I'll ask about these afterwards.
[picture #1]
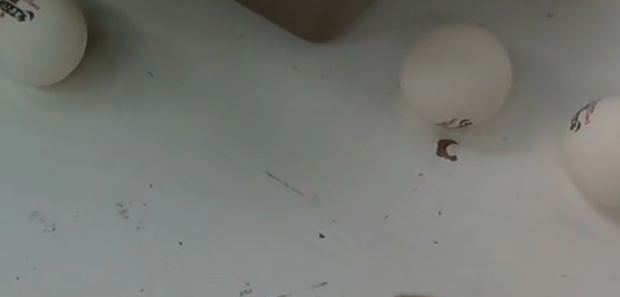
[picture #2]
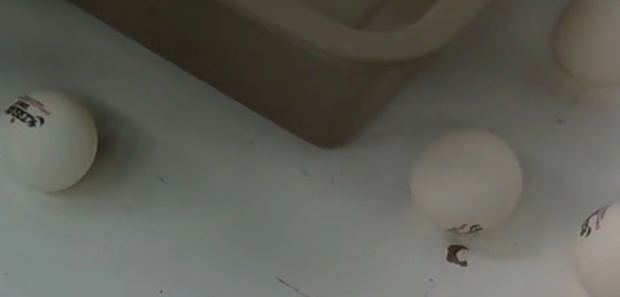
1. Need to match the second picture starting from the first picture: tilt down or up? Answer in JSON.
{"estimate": "up"}
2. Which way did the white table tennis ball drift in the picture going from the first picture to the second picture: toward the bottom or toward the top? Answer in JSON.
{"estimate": "toward the bottom"}
